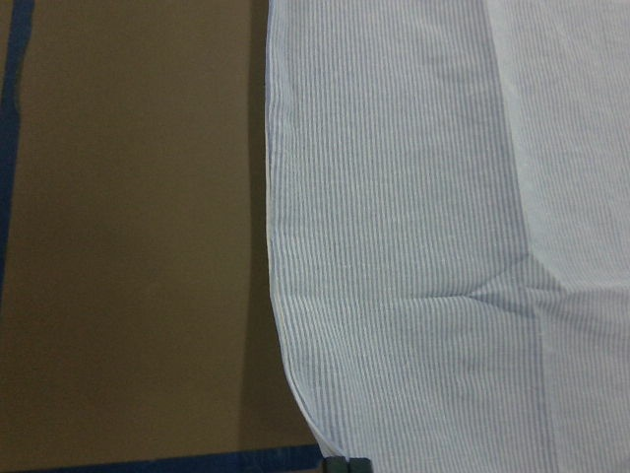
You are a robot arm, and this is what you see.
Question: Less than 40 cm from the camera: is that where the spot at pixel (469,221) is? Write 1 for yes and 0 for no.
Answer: 1

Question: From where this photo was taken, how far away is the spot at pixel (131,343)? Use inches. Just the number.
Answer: 7.8

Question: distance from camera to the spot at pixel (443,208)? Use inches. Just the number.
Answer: 9.3

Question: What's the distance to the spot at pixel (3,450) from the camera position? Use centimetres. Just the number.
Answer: 18.2

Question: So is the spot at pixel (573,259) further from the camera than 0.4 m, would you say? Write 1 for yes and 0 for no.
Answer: 0

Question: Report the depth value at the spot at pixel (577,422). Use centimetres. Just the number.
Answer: 21.8

